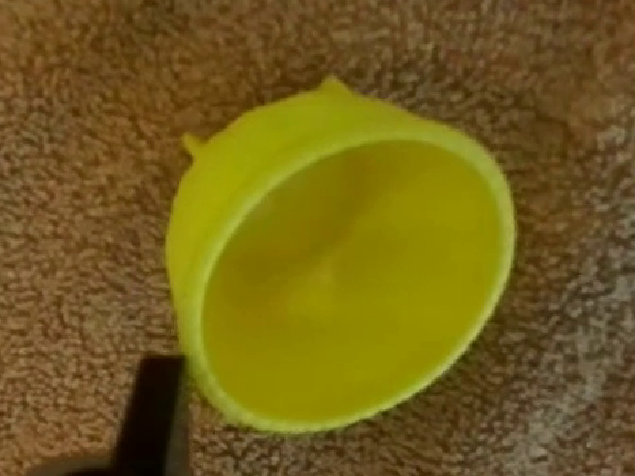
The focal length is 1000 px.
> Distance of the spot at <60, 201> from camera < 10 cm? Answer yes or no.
no
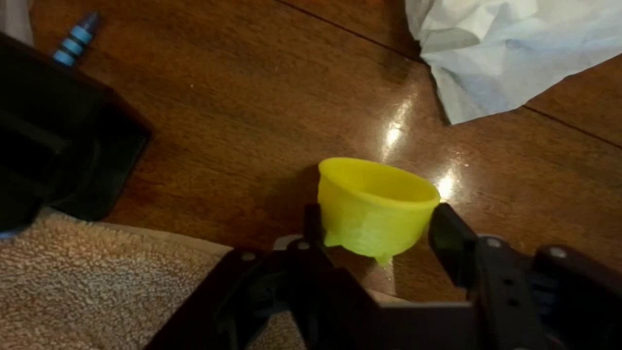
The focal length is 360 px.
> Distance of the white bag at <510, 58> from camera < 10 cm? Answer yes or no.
no
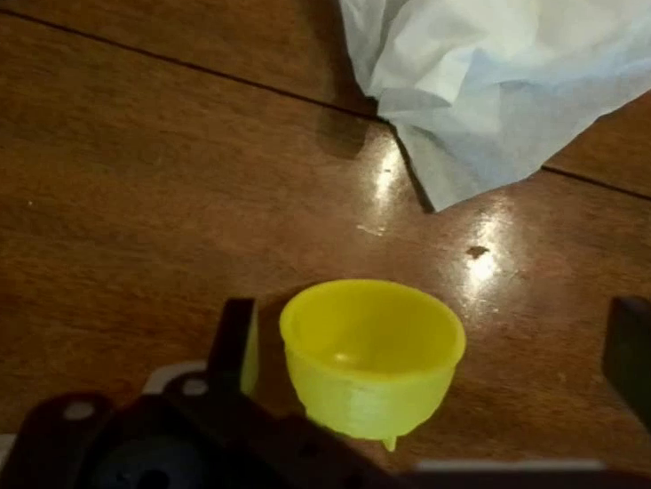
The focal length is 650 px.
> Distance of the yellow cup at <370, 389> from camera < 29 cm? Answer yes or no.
yes
